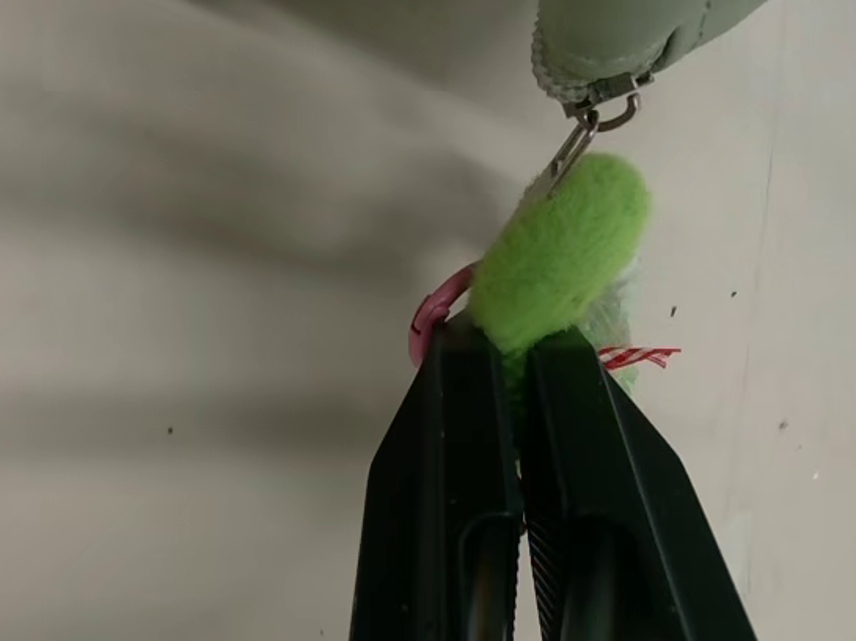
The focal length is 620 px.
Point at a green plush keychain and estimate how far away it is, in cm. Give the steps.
Position in the image: (564, 256)
Opposite edges: (488, 335), (636, 168)
Span in pixels = sqrt((636 - 488)^2 + (335 - 168)^2) = 223 px
Physical span ≈ 2.9 cm
Depth = focal length * physical span / span in pixels = 620 * 2.9 / 223 = 8.1 cm
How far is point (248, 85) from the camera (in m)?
0.11
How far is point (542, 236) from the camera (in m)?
0.08
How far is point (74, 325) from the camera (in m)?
0.10
